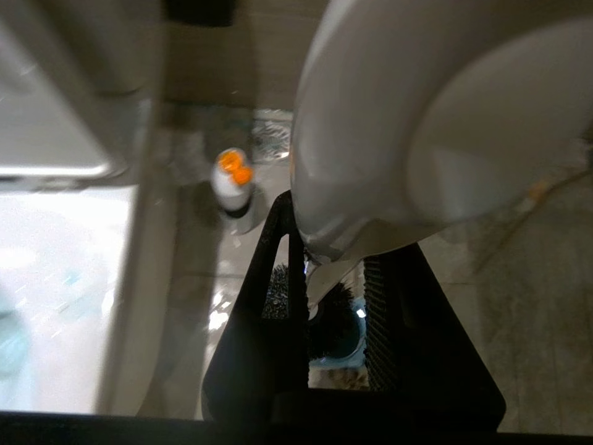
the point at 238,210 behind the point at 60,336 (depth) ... 304 mm.
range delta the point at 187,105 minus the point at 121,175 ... 474 mm.
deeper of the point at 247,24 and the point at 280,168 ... The point at 280,168.
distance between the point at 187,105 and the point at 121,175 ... 521 mm.
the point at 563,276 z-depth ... 834 mm.
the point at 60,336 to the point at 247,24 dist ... 512 mm.
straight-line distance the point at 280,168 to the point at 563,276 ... 638 mm.
